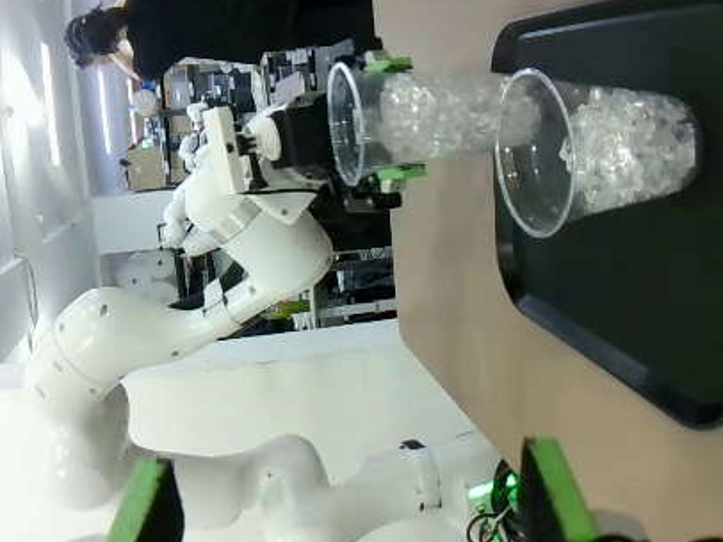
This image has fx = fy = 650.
So how far away from us is pixel [330, 403] in this picture (feet)?
6.4 ft

So how far away from us is pixel [64, 129] in this picture (feet)?
16.7 ft

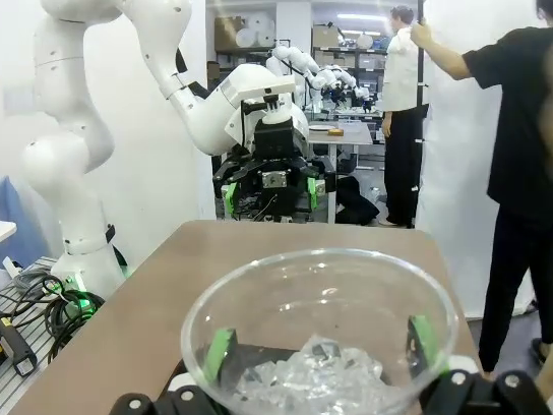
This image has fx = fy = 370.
So how far away from us is pixel [187, 45] in this picture (feet)?
4.9 ft

So how far away from us is pixel [249, 181] in this picture (feet)?
1.4 ft

